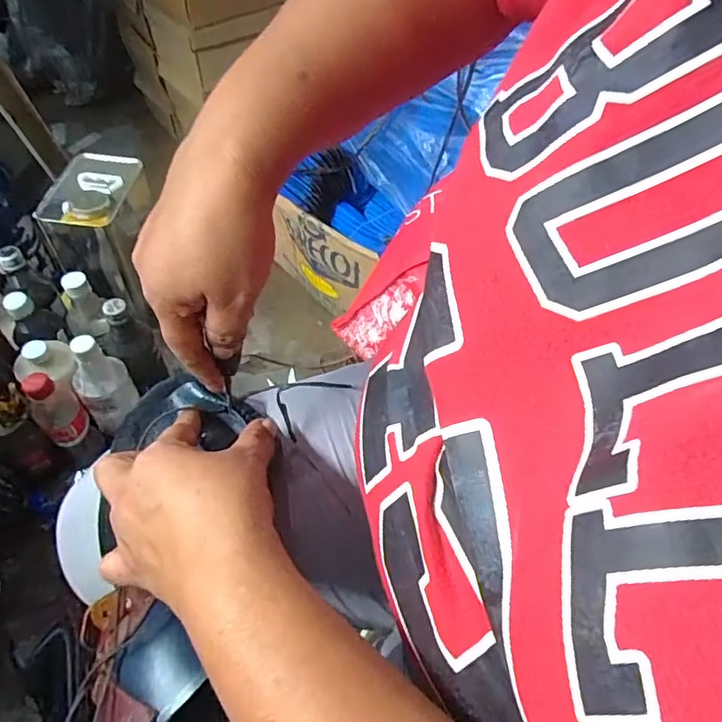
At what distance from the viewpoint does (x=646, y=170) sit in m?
0.141

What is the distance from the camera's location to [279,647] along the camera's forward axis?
20.4 cm

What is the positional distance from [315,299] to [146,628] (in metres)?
0.710

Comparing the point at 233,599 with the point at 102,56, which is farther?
the point at 102,56

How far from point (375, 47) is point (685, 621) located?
0.257 metres

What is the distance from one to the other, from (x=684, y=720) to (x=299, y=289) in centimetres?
91.9

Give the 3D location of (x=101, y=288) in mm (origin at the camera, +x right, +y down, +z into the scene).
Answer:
(-441, -123, 921)

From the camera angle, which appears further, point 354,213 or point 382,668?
point 354,213

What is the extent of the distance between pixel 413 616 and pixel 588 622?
12.3 cm

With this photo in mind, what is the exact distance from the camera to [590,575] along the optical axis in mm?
126

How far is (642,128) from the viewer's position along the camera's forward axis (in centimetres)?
14.0

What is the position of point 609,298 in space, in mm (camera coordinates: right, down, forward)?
(69, -17, 149)

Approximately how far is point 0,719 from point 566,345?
29.84 inches

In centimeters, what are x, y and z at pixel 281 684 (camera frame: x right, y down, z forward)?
(-2.9, 11.8, 19.6)

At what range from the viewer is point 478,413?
0.585 feet

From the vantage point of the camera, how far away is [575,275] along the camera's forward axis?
154mm

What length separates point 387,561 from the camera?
246mm

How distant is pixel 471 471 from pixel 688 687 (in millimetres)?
80

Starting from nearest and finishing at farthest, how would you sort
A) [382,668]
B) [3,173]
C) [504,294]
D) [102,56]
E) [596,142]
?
[596,142], [504,294], [382,668], [3,173], [102,56]

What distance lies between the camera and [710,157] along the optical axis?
13.3 centimetres

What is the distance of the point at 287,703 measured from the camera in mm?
193

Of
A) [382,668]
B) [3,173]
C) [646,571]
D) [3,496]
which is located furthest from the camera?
[3,173]

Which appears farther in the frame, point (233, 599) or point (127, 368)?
point (127, 368)
